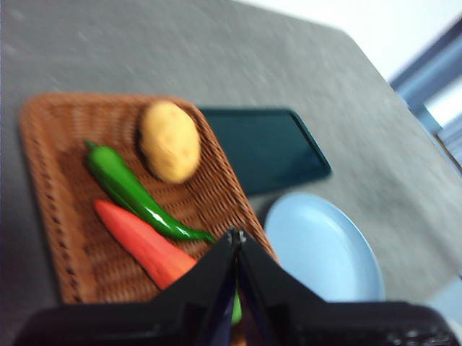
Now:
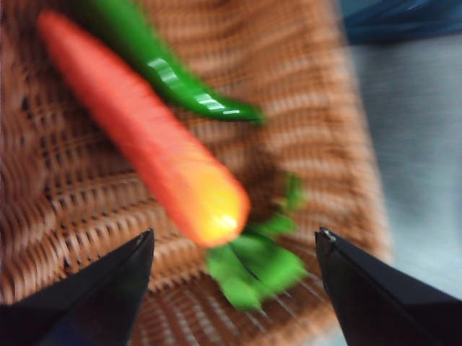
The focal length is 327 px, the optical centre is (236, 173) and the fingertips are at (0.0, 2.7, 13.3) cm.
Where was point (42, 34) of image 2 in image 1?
[96, 209]
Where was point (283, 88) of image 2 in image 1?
[221, 220]
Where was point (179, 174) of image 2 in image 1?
[176, 267]
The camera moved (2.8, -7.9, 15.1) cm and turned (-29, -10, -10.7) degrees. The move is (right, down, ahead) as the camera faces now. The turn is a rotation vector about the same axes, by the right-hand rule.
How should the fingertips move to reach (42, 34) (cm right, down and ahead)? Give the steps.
Match in image 1: (96, 209)
Lens distortion: small
With the camera's turn undone = (96, 209) rotated by (29, 10, 10.7) degrees = (162, 16)
Parallax in x = 162 - 42 = 120 px
Pixels from centre = 162 - 236 = -74 px
Depth = (focal length * move right - pixels from centre * move ahead) / parallax = (327 * 2.8 - (-74) * 15.1) / 120 = (915.6 - (-1117.4)) / 120 = 2033 / 120 = 16.9 cm
Right of the camera = (x - centre x) * depth / focal length = (42 - 236) * 16.9 / 327 = -10.0 cm
Down from the camera = (y - centre y) * depth / focal length = (34 - 173) * 16.9 / 327 = -7.2 cm
From the fingertips = (right, down, depth) - fingertips = (-10.0, -7.2, 16.9) - (0.0, 2.7, 13.3) = (-10.0, -9.9, 3.6) cm
Between the fingers? no
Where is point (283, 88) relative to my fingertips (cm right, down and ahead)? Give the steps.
Match in image 1: (221, 220)
Lens distortion: small
With the camera's turn undone = (221, 220) rotated by (29, 10, 10.7) degrees = (288, 51)
Parallax in y = 51 - 88 = -37 px
Pixels from centre = 51 - 173 = -122 px
Depth = (focal length * move down - pixels from centre * move ahead) / parallax = (327 * (-7.9) - (-122) * 15.1) / (-37) = (-2583.3 - (-1842.2)) / (-37) = -741.1 / (-37) = 20.0 cm
Right of the camera = (x - centre x) * depth / focal length = (283 - 236) * 20.0 / 327 = 2.9 cm
Down from the camera = (y - centre y) * depth / focal length = (88 - 173) * 20.0 / 327 = -5.2 cm
From the fingertips = (right, down, depth) - fingertips = (2.9, -5.2, 20.0) - (0.0, 2.7, 13.3) = (2.9, -7.9, 6.7) cm
Between the fingers? no
